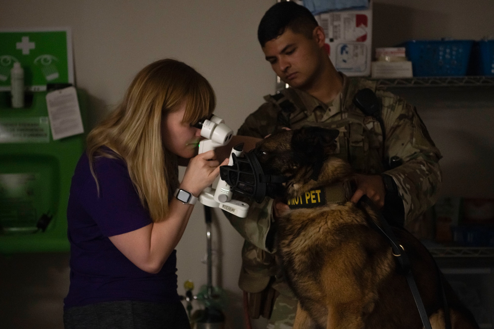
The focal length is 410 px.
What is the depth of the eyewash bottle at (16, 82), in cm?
218.2
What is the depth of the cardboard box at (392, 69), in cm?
211.5
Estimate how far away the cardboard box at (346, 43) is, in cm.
206.1
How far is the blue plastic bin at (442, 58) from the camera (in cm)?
215.6
